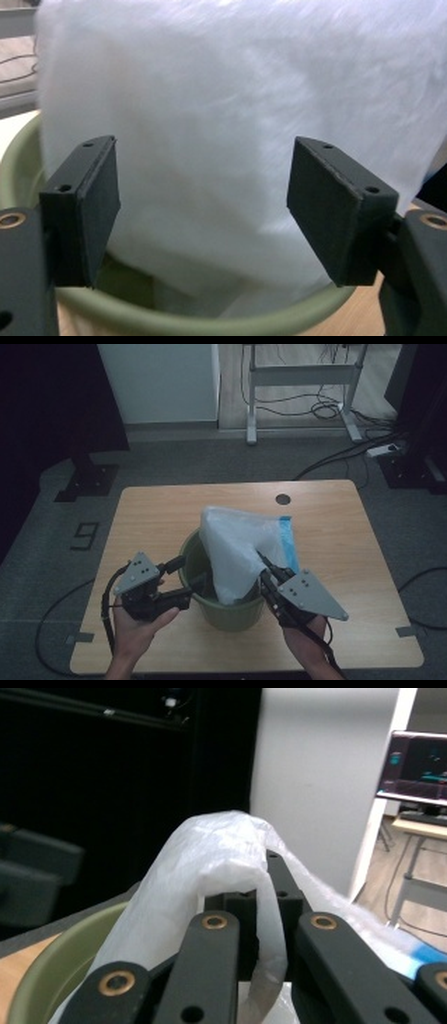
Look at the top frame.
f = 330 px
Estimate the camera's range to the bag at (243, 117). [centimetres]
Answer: I'd estimate 16.8 centimetres.
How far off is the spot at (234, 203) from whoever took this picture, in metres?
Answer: 0.179 metres from the camera.
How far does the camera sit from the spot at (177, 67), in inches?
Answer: The spot at (177, 67) sits about 6.4 inches away.
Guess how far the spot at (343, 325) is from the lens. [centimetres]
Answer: About 35.6 centimetres from the camera.
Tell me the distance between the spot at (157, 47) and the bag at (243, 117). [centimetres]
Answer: Best guess: 5.5 centimetres.
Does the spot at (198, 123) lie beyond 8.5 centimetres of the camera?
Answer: Yep.
